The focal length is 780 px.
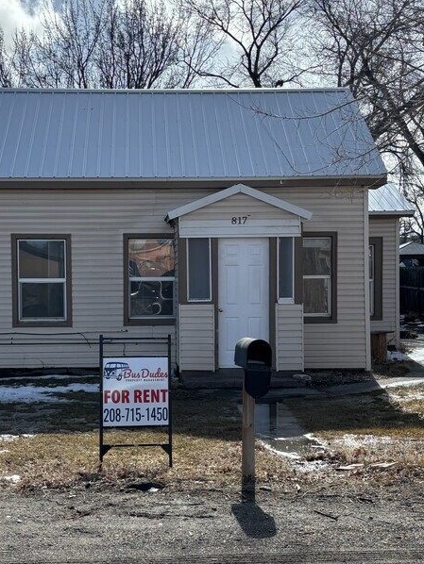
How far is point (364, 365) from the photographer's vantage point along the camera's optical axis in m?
14.9

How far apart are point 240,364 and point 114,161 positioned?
8.83 meters

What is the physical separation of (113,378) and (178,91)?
1067cm

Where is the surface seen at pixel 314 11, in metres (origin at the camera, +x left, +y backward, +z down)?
(-3.18, -24.41, -8.39)

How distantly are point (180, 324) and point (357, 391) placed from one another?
3.19 metres

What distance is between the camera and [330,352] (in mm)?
14876

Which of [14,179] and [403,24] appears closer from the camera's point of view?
[403,24]

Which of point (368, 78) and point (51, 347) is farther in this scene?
point (51, 347)

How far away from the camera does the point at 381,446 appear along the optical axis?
27.4ft

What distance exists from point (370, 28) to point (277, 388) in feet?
19.2

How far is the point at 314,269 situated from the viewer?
14956mm

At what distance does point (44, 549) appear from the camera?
16.3ft

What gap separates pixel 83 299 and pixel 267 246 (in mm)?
3601

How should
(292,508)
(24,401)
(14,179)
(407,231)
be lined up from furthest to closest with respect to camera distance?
(407,231) → (14,179) → (24,401) → (292,508)

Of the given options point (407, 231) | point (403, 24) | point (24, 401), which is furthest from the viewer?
point (407, 231)

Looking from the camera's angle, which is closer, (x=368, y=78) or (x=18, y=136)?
(x=368, y=78)

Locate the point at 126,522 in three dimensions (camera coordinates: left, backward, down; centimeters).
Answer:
(62, -551, 173)

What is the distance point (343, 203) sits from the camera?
48.6 ft

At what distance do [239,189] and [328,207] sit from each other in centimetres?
221

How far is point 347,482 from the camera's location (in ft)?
21.7

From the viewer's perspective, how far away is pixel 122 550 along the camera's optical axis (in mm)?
4978

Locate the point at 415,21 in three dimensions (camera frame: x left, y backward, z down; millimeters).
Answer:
(-2307, -8996, -2971)

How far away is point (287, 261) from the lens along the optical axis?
13673 millimetres
